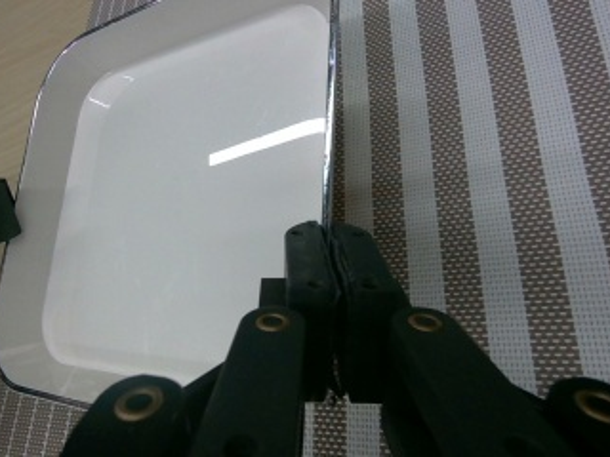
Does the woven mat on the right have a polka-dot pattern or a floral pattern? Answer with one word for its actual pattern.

Striped

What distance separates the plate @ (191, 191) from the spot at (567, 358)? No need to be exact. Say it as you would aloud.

five inches

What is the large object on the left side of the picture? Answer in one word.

Tray

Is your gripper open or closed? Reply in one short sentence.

My gripper is closed.

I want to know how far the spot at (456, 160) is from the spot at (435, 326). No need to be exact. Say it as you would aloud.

four inches

